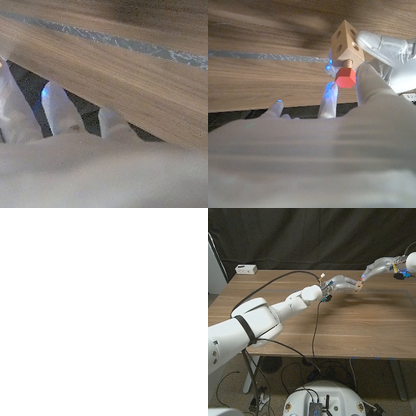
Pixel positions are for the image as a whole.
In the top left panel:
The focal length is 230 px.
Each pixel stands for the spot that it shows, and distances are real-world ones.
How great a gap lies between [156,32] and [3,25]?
1.194ft

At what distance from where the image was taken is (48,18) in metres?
0.340

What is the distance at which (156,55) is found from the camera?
0.908ft

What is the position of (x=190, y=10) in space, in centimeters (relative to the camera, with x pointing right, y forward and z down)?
(5.9, 20.8, -6.2)

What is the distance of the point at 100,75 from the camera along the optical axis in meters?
0.401

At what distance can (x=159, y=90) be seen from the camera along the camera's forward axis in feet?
1.108

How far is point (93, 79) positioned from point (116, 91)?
0.152 ft

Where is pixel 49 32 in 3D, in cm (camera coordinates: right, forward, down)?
(-9.0, 38.1, -10.8)

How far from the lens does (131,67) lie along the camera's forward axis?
32.9cm

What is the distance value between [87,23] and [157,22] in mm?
92

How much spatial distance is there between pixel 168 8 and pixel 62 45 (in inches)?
8.16

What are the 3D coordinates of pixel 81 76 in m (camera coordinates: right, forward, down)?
(-0.046, 0.459, -0.049)

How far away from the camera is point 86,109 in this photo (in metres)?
0.580

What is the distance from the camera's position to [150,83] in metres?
0.335

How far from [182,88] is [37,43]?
10.91 inches

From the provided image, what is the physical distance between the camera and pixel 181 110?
1.145 ft

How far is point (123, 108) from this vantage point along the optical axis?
1.542ft
